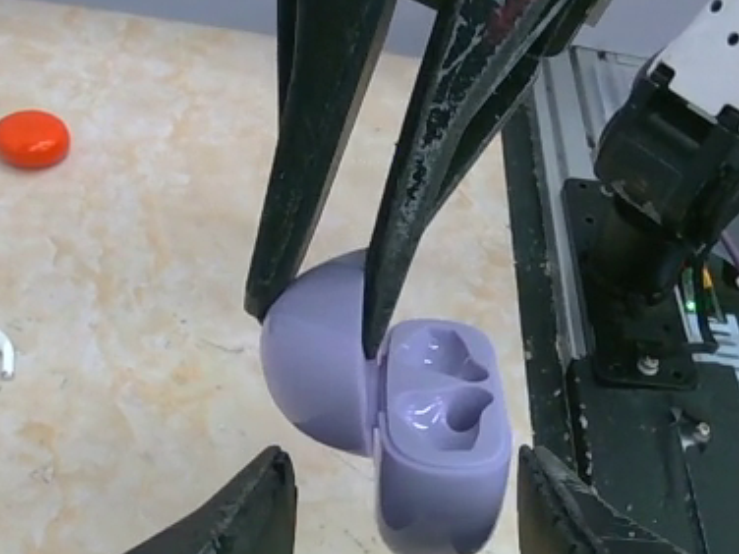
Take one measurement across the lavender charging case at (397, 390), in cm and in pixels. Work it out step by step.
Actual span ≈ 4.8 cm
Edge pixels: (304, 273), (498, 518)
Span in pixels = sqrt((498 - 304)^2 + (518 - 273)^2) = 313 px
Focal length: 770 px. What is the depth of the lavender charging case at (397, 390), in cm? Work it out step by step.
Distance from the camera = focal length * actual span / span in pixels = 770 * 4.8 / 313 = 11.8 cm
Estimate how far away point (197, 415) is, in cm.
43.0
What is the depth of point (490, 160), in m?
0.62
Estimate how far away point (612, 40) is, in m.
0.74
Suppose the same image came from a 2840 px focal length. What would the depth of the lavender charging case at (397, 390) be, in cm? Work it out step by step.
Distance from the camera = focal length * actual span / span in pixels = 2840 * 4.8 / 313 = 43.6 cm
